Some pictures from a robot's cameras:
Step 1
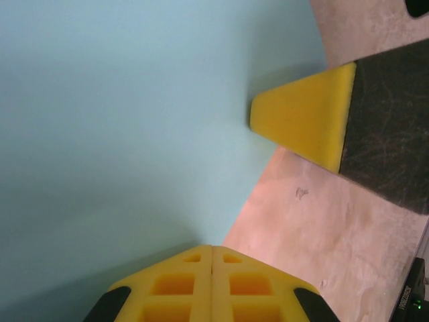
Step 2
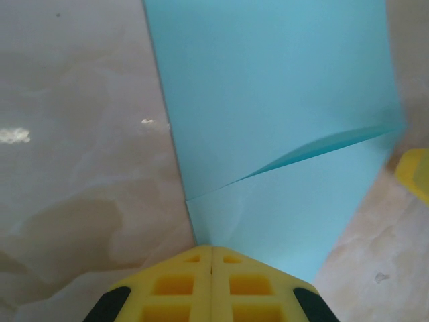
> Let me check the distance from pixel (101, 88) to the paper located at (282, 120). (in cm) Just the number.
6.2
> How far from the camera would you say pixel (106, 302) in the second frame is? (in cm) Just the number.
5.7
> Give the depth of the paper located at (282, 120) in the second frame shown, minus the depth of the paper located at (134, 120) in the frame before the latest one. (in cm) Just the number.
2.1
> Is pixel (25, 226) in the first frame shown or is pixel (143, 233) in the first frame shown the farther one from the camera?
pixel (143, 233) in the first frame shown
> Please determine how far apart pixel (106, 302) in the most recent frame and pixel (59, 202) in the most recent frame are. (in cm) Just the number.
3.1
